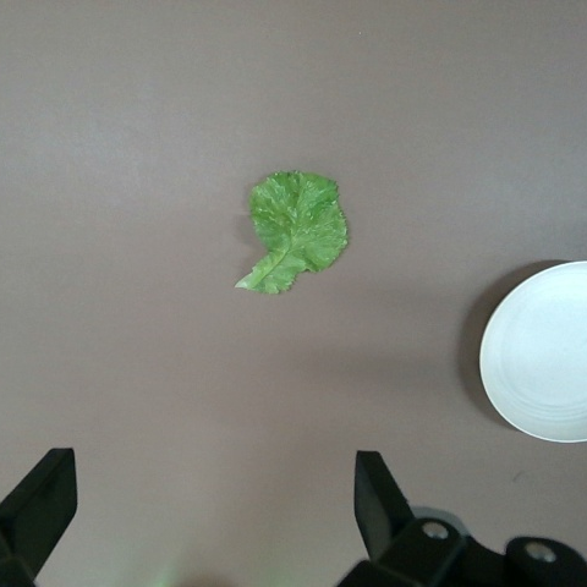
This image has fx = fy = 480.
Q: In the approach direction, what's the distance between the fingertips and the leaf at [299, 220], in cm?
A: 42.6 cm.
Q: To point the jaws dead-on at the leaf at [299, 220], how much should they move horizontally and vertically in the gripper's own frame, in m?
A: Right by 0.075 m, up by 0.120 m.
